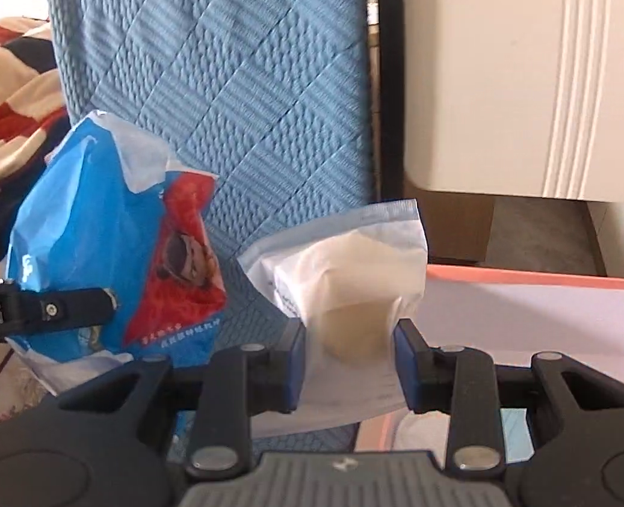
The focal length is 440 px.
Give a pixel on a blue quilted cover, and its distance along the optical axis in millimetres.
<220, 32>, 359 millimetres
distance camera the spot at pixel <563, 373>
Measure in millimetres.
The spot at pixel <563, 373> lies at roughly 79 millimetres from the camera.
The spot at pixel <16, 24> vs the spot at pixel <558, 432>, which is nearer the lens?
In the depth comparison of the spot at pixel <16, 24> and the spot at pixel <558, 432>, the closer one is the spot at pixel <558, 432>.
